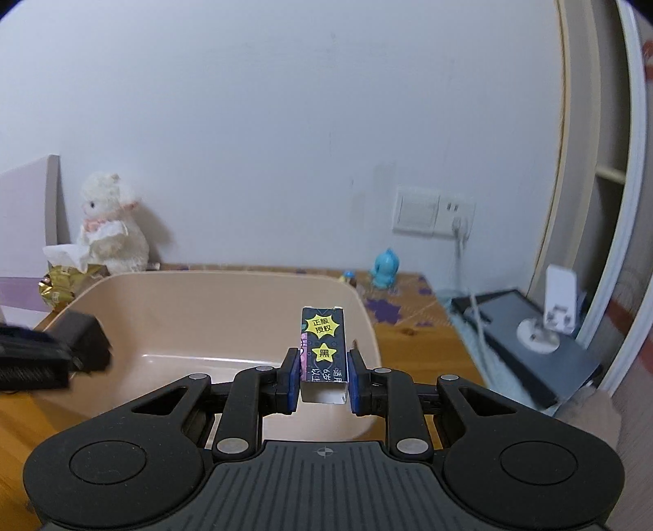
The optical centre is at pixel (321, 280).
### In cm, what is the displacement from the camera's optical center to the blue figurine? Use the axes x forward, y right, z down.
(54.0, 11.0, -2.9)

